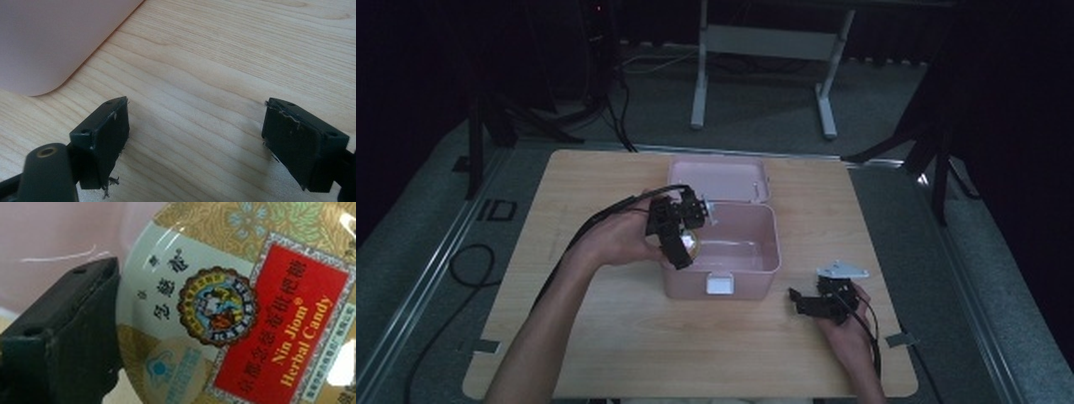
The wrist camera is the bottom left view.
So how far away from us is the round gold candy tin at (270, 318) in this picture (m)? 0.085 meters
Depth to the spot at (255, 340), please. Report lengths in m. 0.087 meters
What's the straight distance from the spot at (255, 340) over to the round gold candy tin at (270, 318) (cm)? 0.6 centimeters
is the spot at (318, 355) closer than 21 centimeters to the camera Yes
